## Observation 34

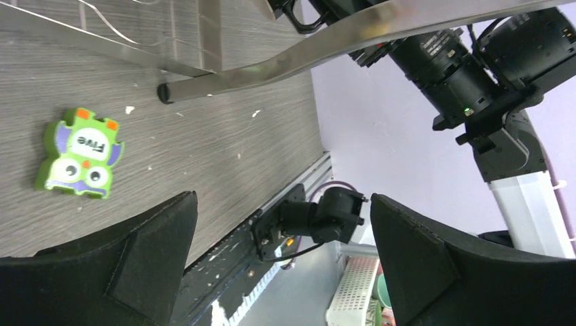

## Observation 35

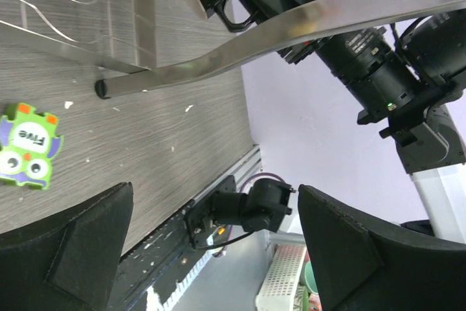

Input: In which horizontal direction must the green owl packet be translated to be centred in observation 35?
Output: right
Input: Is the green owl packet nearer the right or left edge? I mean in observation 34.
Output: left
